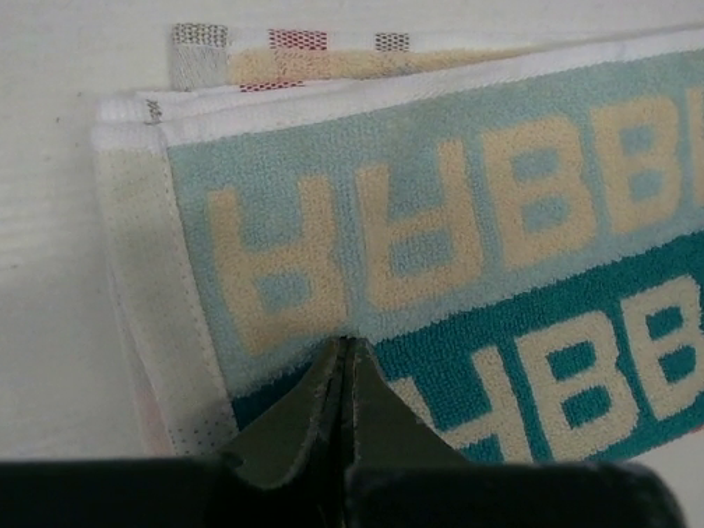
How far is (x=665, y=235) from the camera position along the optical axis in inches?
6.98

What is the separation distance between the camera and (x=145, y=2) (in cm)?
14.4

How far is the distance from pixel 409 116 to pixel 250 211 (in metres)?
0.052

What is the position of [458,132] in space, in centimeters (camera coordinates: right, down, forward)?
(3.1, -3.9, 15.7)

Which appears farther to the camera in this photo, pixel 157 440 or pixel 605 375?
pixel 605 375

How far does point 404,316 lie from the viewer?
153 millimetres

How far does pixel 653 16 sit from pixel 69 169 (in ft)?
0.659

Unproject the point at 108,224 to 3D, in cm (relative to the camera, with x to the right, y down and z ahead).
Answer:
(-6.1, -1.0, 13.8)

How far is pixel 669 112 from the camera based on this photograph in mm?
177

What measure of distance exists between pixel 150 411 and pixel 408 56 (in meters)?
0.124

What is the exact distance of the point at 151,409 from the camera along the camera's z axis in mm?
143

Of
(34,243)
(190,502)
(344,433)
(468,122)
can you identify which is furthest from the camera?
(468,122)

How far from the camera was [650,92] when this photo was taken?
0.573ft

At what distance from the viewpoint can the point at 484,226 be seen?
0.159 m

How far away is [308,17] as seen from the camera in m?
0.156

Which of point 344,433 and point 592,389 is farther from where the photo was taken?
point 592,389

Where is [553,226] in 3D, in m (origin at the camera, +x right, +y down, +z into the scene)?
(0.062, -0.011, 0.164)

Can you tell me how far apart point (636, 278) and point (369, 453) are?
13.5 centimetres

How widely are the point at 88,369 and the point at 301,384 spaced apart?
2.51 inches

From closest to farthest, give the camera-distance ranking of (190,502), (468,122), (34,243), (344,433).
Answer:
(190,502) → (344,433) → (34,243) → (468,122)

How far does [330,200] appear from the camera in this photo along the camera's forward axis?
147 mm

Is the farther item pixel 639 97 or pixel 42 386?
pixel 639 97

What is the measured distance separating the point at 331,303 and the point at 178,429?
1.99 inches
